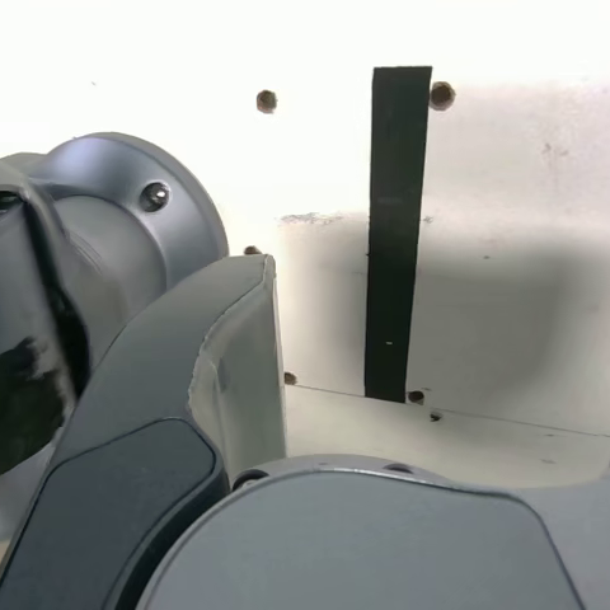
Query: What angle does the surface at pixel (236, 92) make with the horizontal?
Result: 0 degrees
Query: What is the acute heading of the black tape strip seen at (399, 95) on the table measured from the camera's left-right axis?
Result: 88 degrees
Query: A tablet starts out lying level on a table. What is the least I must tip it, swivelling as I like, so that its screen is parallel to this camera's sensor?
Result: 33 degrees
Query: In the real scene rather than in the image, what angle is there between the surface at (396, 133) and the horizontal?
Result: 1 degree
